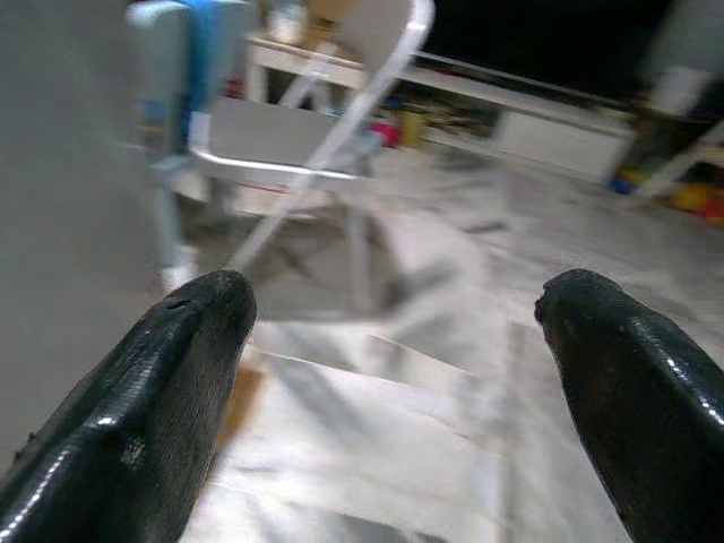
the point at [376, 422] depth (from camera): 96.5 cm.
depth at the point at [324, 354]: 108.6 cm.
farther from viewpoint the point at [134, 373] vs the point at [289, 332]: The point at [289, 332].
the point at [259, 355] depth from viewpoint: 105.3 cm.
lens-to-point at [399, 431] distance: 95.8 cm.
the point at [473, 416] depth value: 101.7 cm.
